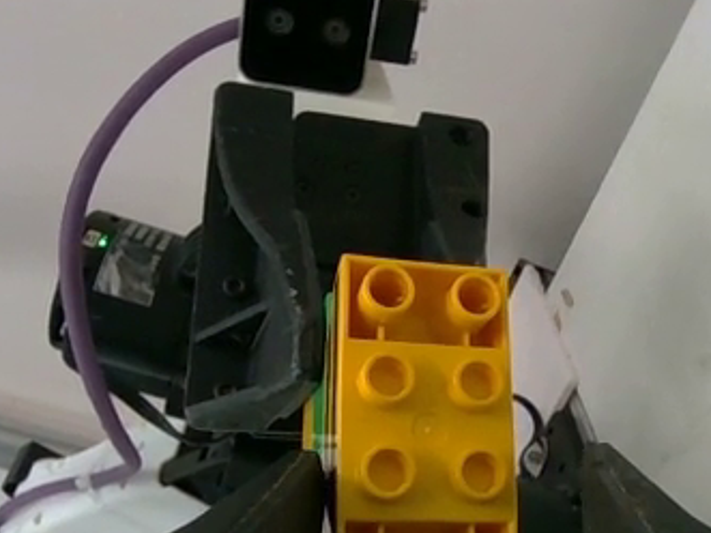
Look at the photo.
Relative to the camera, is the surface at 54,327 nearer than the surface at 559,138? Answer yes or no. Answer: Yes
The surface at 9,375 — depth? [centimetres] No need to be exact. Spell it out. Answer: Seventy-five centimetres
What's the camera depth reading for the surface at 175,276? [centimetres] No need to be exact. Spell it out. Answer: Thirty-three centimetres
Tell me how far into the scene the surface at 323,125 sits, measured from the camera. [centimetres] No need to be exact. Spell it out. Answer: Twenty-eight centimetres
